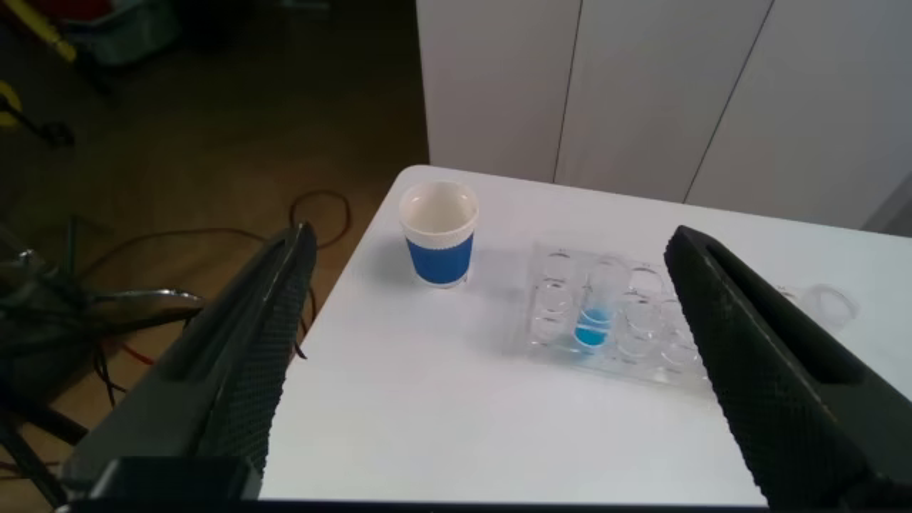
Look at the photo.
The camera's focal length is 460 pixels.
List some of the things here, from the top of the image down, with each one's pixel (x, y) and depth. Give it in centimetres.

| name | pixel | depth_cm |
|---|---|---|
| gray plastic bin | [134, 30] | 265.0 |
| blue and white paper cup | [439, 218] | 45.2 |
| clear round lid | [557, 265] | 41.6 |
| test tube with blue liquid | [609, 278] | 40.6 |
| clear round lid | [644, 280] | 40.4 |
| clear round lid | [552, 297] | 39.6 |
| clear round lid | [830, 307] | 44.6 |
| clear round lid | [643, 317] | 38.0 |

